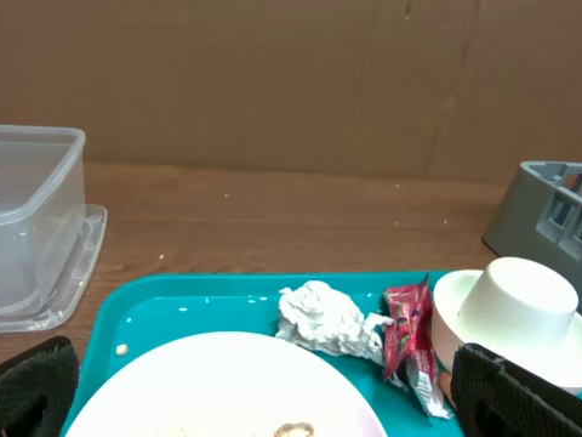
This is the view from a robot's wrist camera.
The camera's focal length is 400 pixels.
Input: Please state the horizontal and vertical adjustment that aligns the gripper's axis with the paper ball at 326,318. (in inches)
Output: Right 1.8 in, down 5.1 in.
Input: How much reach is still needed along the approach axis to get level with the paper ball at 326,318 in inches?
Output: Approximately 6.6 in.
